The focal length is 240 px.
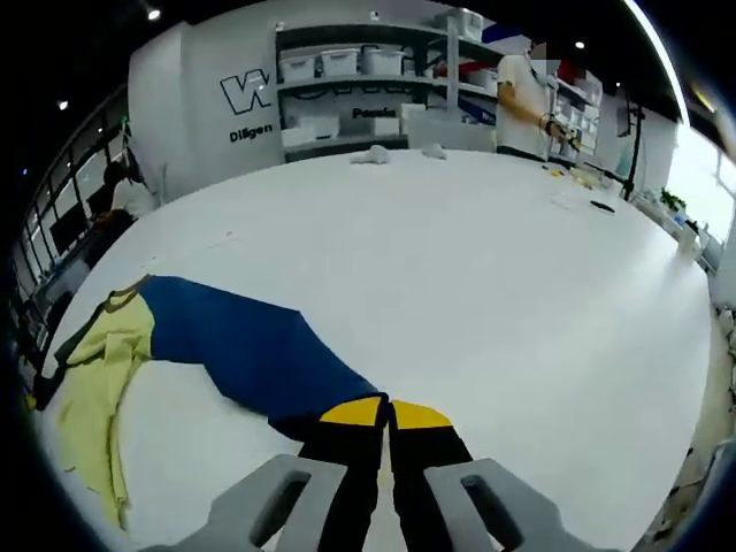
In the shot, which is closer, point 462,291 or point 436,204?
point 462,291

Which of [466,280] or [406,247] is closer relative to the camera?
[466,280]

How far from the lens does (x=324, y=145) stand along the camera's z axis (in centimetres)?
165.0

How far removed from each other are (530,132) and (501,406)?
1.418 metres

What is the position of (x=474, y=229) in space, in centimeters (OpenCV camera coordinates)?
(14.1, -9.0, 34.5)

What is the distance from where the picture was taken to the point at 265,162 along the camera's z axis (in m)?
2.035

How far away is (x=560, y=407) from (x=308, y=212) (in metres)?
0.447

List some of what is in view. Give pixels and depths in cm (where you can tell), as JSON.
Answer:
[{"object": "standing person", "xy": [529, 105], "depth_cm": 82.7}, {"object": "collar", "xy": [125, 293]}, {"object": "large white table", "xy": [483, 286], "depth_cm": 24.5}, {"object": "blue sleeve", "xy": [247, 358], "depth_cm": 17.8}]

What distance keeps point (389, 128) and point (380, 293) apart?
6.924 feet

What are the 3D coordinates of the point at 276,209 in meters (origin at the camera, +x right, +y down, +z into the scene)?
(-0.207, -0.154, 0.430)

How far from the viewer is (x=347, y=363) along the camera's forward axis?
0.182 metres

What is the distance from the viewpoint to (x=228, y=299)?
0.232m

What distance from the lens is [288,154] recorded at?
1.968 m

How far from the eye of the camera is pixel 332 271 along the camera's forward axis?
270 mm

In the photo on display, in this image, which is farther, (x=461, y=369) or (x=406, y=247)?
(x=406, y=247)

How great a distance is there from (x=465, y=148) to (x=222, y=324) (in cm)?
124.6

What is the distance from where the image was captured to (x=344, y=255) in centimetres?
29.4

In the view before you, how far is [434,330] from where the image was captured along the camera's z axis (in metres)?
0.204
